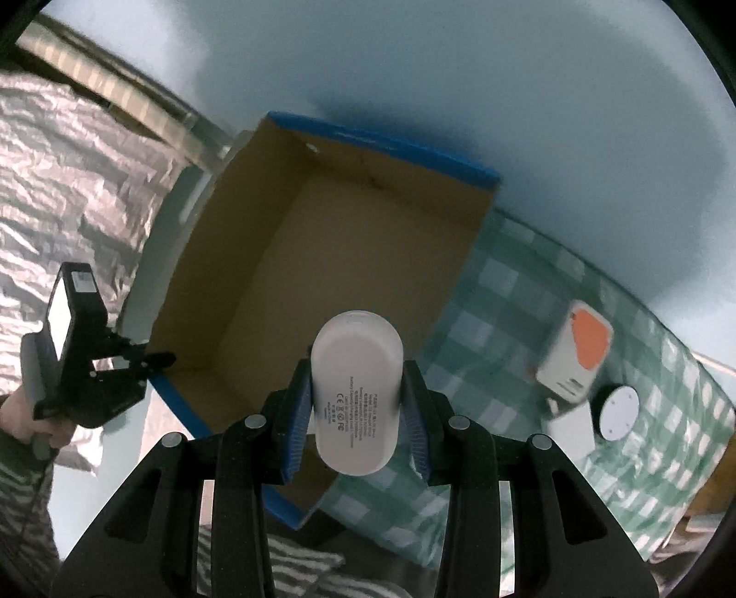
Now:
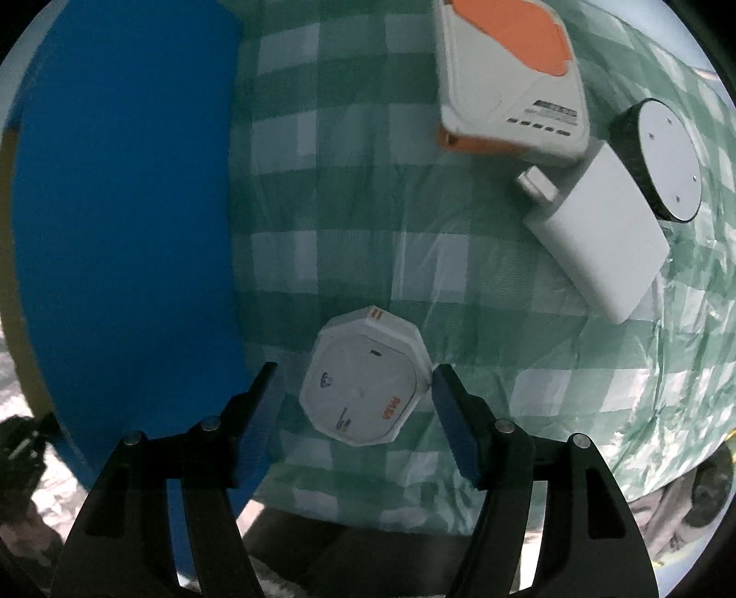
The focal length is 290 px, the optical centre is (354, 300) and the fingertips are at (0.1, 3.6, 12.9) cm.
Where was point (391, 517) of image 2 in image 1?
[390, 535]
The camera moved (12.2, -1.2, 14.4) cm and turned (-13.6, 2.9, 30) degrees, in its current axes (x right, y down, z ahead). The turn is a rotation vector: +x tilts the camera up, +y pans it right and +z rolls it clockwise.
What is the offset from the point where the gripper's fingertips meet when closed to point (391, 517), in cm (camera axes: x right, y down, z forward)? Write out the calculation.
In image 1: (390, 535)
Lens distortion: too large to triangulate
Depth by eye: about 18.9 cm
Right of the camera: about 3.0 cm
Down from the camera: about 18.1 cm
From the fingertips = (right, down, depth) - fingertips = (3.0, 18.1, 18.9) - (0.1, 3.6, 12.9) = (2.9, 14.5, 6.0) cm
Between the fingers? no
